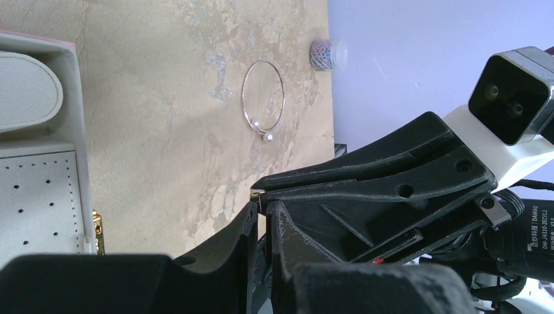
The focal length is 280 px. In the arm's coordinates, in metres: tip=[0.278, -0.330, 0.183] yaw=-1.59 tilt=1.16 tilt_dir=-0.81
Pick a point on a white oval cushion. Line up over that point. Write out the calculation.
White oval cushion: pixel (31, 93)
Going straight down, the gripper lands at: (99, 174)
Offset right in the picture ≈ -0.067 m
Offset up in the picture ≈ 0.057 m
Picture right, in the arm's axes = (cos(yaw), sin(yaw)) = (cos(-1.59), sin(-1.59)) = (-0.019, -1.000)
Picture up, in the arm's axes = (-sin(yaw), cos(yaw)) = (1.000, -0.019)
Move = offset right * picture right + offset up * picture up = -0.067 * (-0.019, -1.000) + 0.057 * (1.000, -0.019) = (0.058, 0.066) m
Goal = tip + move = (0.278, -0.330) + (0.058, 0.066) = (0.336, -0.264) m
Distance to move = sqrt(0.058^2 + 0.066^2) = 0.088 m
Lined up already (within 0.02 m)? 0.088 >= 0.02, so no
